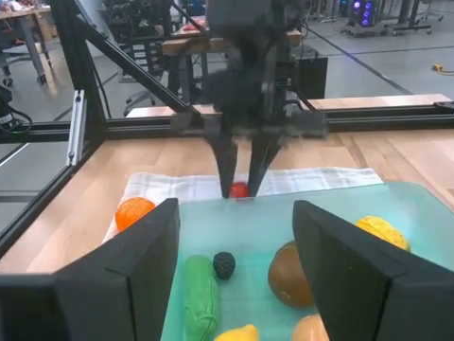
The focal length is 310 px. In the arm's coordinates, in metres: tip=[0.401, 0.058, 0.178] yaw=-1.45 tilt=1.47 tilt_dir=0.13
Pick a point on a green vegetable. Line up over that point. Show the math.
Green vegetable: pixel (202, 314)
Going straight down, the gripper lands: below the picture
Error right in the picture ≈ -0.026 m
Error up in the picture ≈ 0.082 m
Picture right, in the arm's axes = (cos(yaw), sin(yaw)) = (cos(-1.45), sin(-1.45)) = (0.121, -0.993)
Picture up, in the arm's axes = (-sin(yaw), cos(yaw)) = (0.993, 0.121)
Move = error right * picture right + error up * picture up = -0.026 * (0.121, -0.993) + 0.082 * (0.993, 0.121) = (0.078, 0.036) m
New position = tip + move = (0.401, 0.058) + (0.078, 0.036) = (0.479, 0.094) m
Length of the move = sqrt(0.078^2 + 0.036^2) = 0.086 m
Lined up to begin with (within 0.02 m)? 0.086 >= 0.02, so no
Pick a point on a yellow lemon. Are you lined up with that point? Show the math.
Yellow lemon: pixel (375, 225)
Going straight down, the gripper lands: below the picture
Error right in the picture ≈ 0.140 m
Error up in the picture ≈ 0.147 m
Picture right, in the arm's axes = (cos(yaw), sin(yaw)) = (cos(-1.45), sin(-1.45)) = (0.121, -0.993)
Picture up, in the arm's axes = (-sin(yaw), cos(yaw)) = (0.993, 0.121)
Move = error right * picture right + error up * picture up = 0.140 * (0.121, -0.993) + 0.147 * (0.993, 0.121) = (0.163, -0.121) m
New position = tip + move = (0.401, 0.058) + (0.163, -0.121) = (0.564, -0.063) m
Length of the move = sqrt(0.163^2 + (-0.121)^2) = 0.203 m
Lined up (within 0.02 m)? 0.203 >= 0.02, so no
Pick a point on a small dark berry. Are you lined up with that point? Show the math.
Small dark berry: pixel (223, 260)
Going straight down, the gripper lands: below the picture
Error right in the picture ≈ -0.007 m
Error up in the picture ≈ 0.144 m
Picture right, in the arm's axes = (cos(yaw), sin(yaw)) = (cos(-1.45), sin(-1.45)) = (0.121, -0.993)
Picture up, in the arm's axes = (-sin(yaw), cos(yaw)) = (0.993, 0.121)
Move = error right * picture right + error up * picture up = -0.007 * (0.121, -0.993) + 0.144 * (0.993, 0.121) = (0.142, 0.024) m
New position = tip + move = (0.401, 0.058) + (0.142, 0.024) = (0.543, 0.082) m
Length of the move = sqrt(0.142^2 + 0.024^2) = 0.144 m
Lined up (within 0.02 m)? 0.144 >= 0.02, so no
